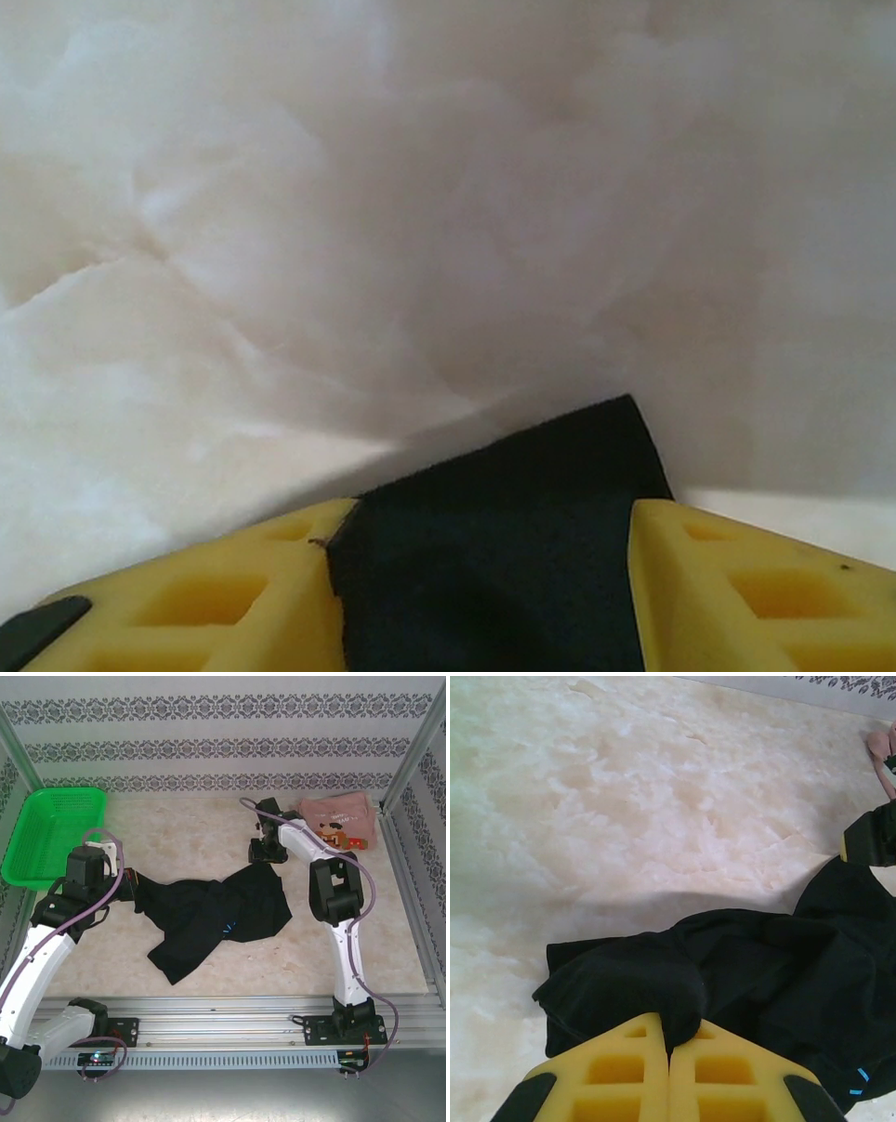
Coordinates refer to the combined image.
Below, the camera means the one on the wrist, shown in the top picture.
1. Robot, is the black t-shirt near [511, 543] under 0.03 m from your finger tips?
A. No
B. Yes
B
